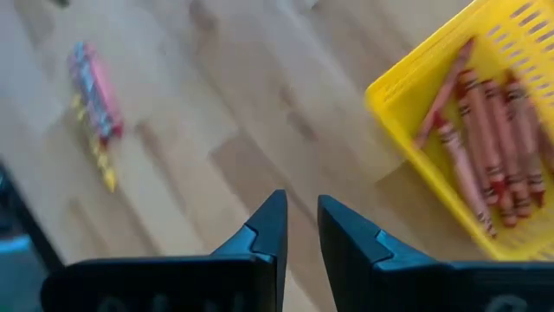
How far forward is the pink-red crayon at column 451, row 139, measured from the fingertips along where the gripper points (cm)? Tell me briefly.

Still 9.4 cm.

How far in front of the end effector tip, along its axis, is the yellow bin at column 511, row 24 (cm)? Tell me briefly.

Roughly 9.8 cm ahead of the tips.

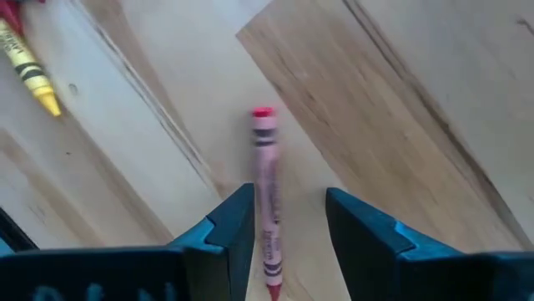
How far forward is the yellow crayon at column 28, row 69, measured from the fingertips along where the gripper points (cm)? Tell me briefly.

Still 2.9 cm.

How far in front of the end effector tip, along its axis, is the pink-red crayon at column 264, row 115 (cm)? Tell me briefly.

Roughly 0.7 cm ahead of the tips.

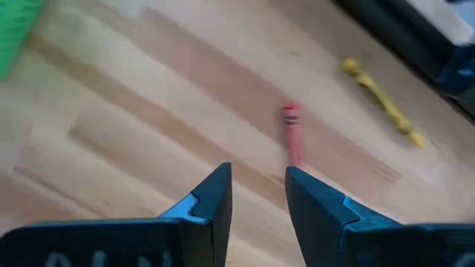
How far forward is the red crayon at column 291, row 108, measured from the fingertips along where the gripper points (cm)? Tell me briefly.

Still 7.3 cm.

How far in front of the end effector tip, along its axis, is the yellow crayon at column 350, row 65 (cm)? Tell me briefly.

Roughly 7.5 cm ahead of the tips.

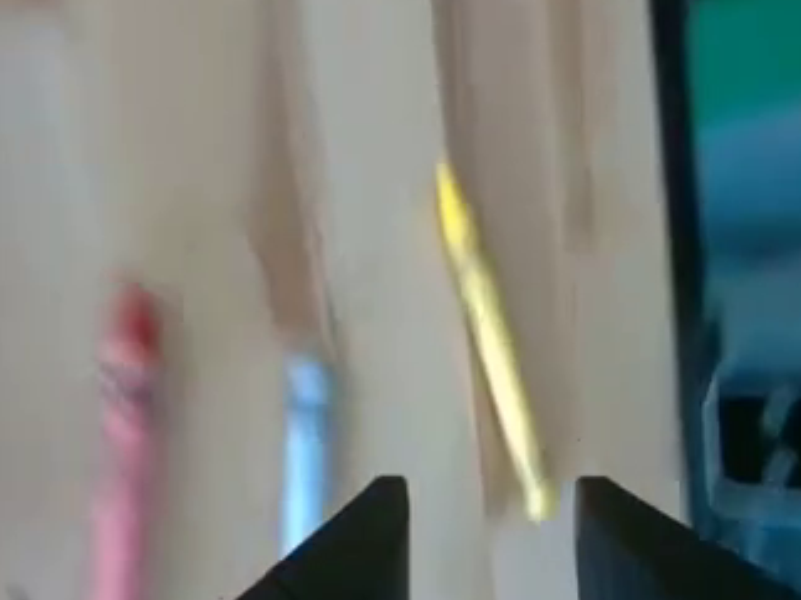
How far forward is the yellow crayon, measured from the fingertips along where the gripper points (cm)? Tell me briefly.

Still 10.5 cm.

